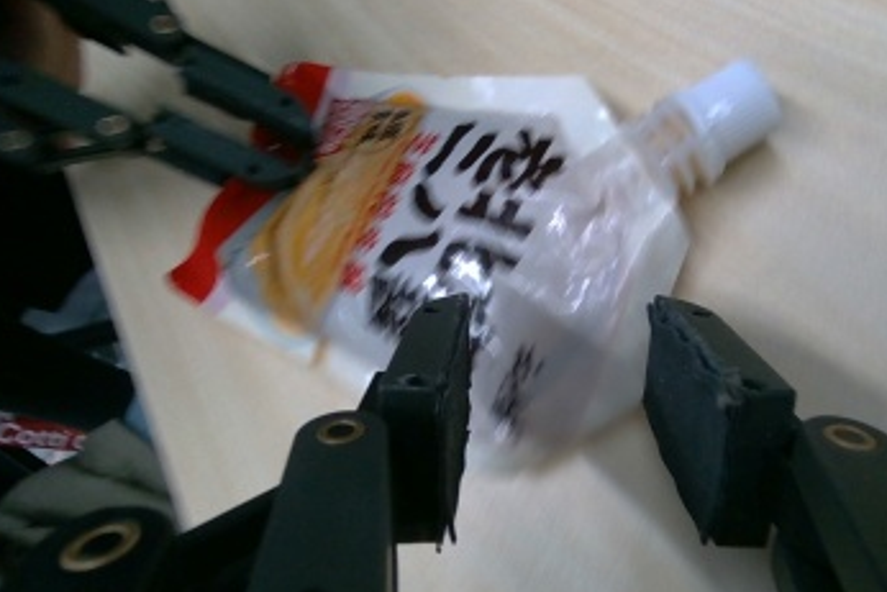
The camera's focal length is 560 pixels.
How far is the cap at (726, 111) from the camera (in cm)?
10.2
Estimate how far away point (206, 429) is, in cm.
17.7
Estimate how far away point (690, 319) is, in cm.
8.4
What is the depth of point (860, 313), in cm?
10.2
